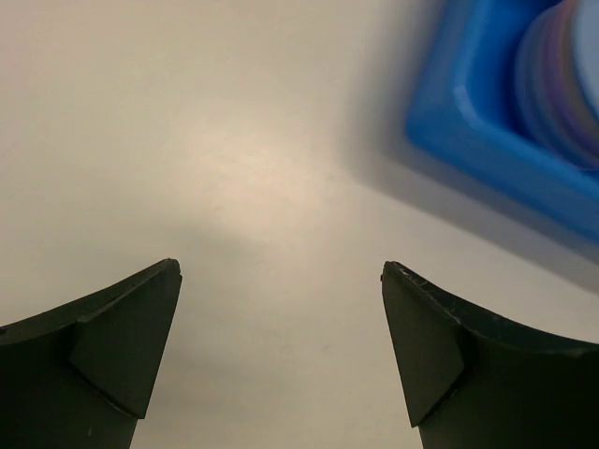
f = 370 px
Measured sideways from the fingers, the position of the blue plastic bin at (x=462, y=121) is 12.9 cm to the right.
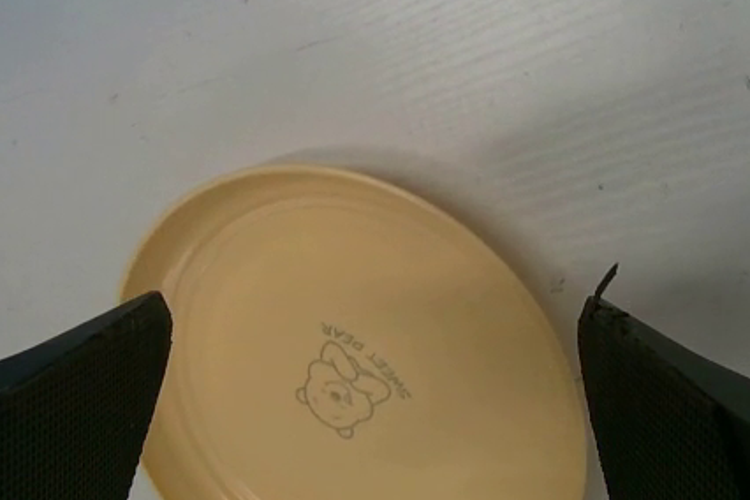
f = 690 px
Measured sideways from the fingers, the position of the beige plate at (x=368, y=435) is 0.8 cm to the left.
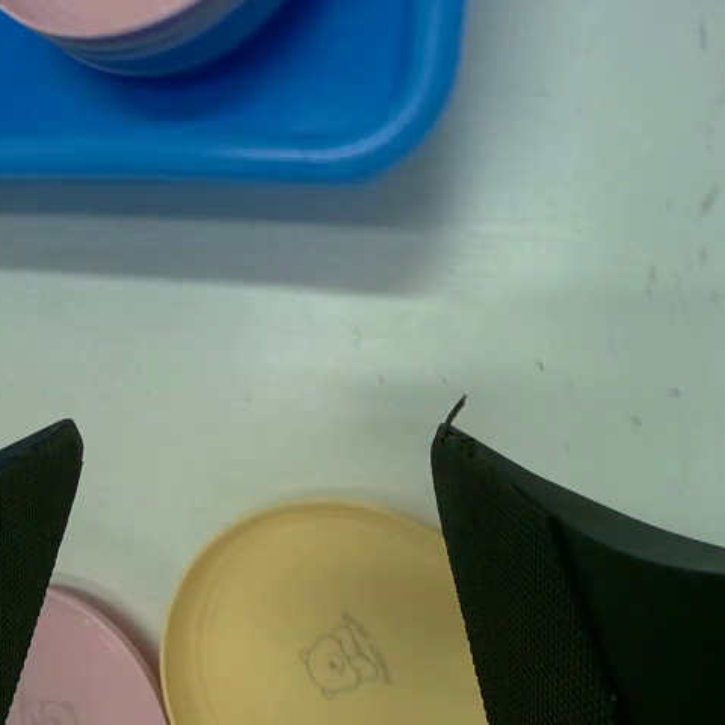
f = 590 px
Measured sideways from the fingers, the position of the pink plate at (x=86, y=675) is 11.6 cm to the left.
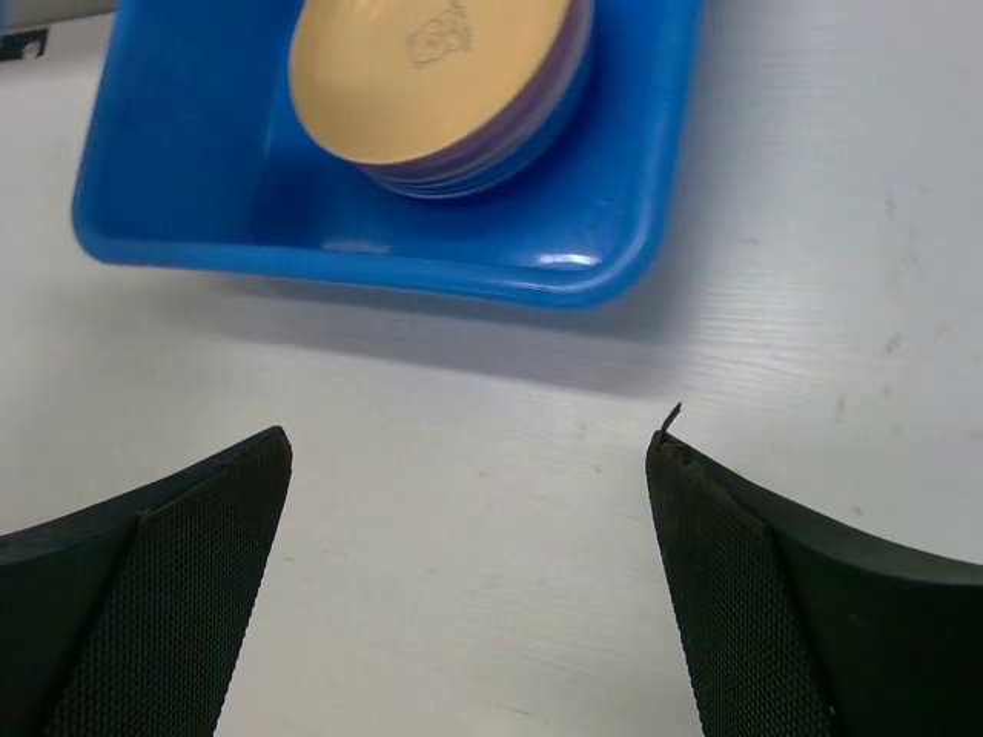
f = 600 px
Measured sideways from the fingers, the position of the blue plastic bin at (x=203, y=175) is 22.5 cm to the left.
